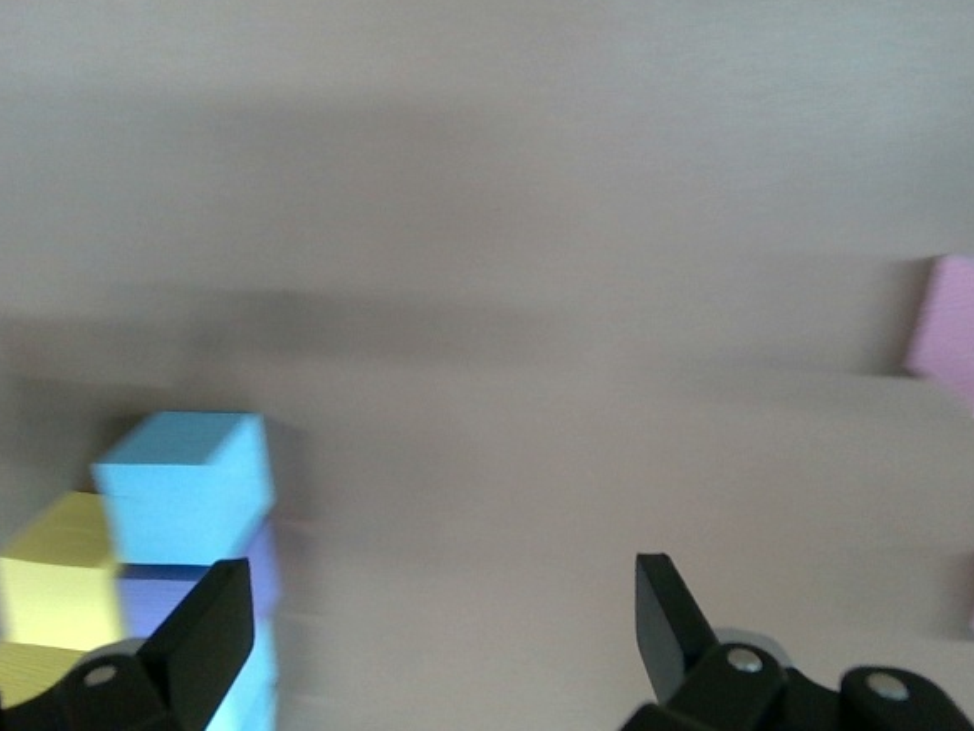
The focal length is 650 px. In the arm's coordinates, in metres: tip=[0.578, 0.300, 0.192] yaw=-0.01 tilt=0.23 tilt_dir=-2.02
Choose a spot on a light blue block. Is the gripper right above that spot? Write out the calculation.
Light blue block: at (254, 688)
Spot straight below the gripper: (499, 324)
Error right in the picture ≈ -0.155 m
Error up in the picture ≈ -0.237 m
Picture right, in the arm's axes = (cos(yaw), sin(yaw)) = (cos(-0.01), sin(-0.01)) = (1.000, -0.010)
Picture up, in the arm's axes = (-sin(yaw), cos(yaw)) = (0.010, 1.000)
Move = error right × picture right + error up × picture up = -0.155 × (1.000, -0.010) + (-0.237) × (0.010, 1.000) = (-0.157, -0.235) m
New position = tip + move = (0.578, 0.300) + (-0.157, -0.235) = (0.421, 0.065) m
Distance to move = √((-0.157)² + (-0.235)²) = 0.283 m
Lined up (within 0.02 m)? 0.283 ≥ 0.02, so no
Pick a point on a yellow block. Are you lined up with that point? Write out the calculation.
Yellow block: at (52, 575)
Spot straight below the gripper: (499, 324)
Error right in the picture ≈ -0.237 m
Error up in the picture ≈ -0.125 m
Picture right, in the arm's axes = (cos(yaw), sin(yaw)) = (cos(-0.01), sin(-0.01)) = (1.000, -0.010)
Picture up, in the arm's axes = (-sin(yaw), cos(yaw)) = (0.010, 1.000)
Move = error right × picture right + error up × picture up = -0.237 × (1.000, -0.010) + (-0.125) × (0.010, 1.000) = (-0.238, -0.123) m
New position = tip + move = (0.578, 0.300) + (-0.238, -0.123) = (0.340, 0.177) m
Distance to move = √((-0.238)² + (-0.123)²) = 0.268 m
Lined up (within 0.02 m)? 0.268 ≥ 0.02, so no
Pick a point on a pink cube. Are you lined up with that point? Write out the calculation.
Pink cube: at (966, 343)
Spot straight below the gripper: (499, 324)
Error right in the picture ≈ 0.223 m
Error up in the picture ≈ 0.003 m
Picture right, in the arm's axes = (cos(yaw), sin(yaw)) = (cos(-0.01), sin(-0.01)) = (1.000, -0.010)
Picture up, in the arm's axes = (-sin(yaw), cos(yaw)) = (0.010, 1.000)
Move = error right × picture right + error up × picture up = 0.223 × (1.000, -0.010) + 0.003 × (0.010, 1.000) = (0.223, 0.001) m
New position = tip + move = (0.578, 0.300) + (0.223, 0.001) = (0.801, 0.301) m
Distance to move = √(0.223² + 0.001²) = 0.223 m
Lined up (within 0.02 m)? 0.223 ≥ 0.02, so no
